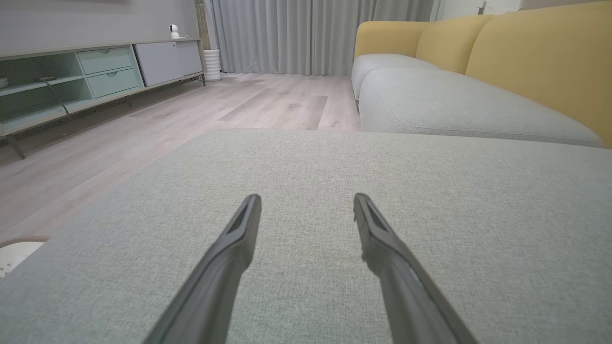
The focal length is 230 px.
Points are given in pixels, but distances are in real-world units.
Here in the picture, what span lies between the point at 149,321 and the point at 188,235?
0.247 feet

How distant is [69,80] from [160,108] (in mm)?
609

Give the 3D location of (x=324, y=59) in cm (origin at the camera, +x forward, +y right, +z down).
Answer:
(327.6, 25.9, -173.2)

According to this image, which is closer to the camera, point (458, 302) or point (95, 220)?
point (458, 302)

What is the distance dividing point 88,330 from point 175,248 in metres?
0.076

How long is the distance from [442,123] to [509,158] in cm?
30.3

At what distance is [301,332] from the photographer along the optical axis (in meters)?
0.147

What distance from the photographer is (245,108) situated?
6.133ft

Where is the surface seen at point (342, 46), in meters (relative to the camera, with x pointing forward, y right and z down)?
(3.157, 0.490, -1.864)

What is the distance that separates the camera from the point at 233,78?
309.2 cm

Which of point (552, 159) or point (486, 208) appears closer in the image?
point (486, 208)

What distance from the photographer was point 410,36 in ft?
7.486

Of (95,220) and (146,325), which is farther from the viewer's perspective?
(95,220)

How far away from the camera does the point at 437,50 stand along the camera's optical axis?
5.864ft

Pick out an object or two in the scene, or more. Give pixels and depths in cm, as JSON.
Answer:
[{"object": "low sideboard", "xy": [96, 77], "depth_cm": 144.3}]

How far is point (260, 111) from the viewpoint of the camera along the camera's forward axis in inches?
71.96

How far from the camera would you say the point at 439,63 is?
1.734 meters

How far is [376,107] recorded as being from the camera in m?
0.893
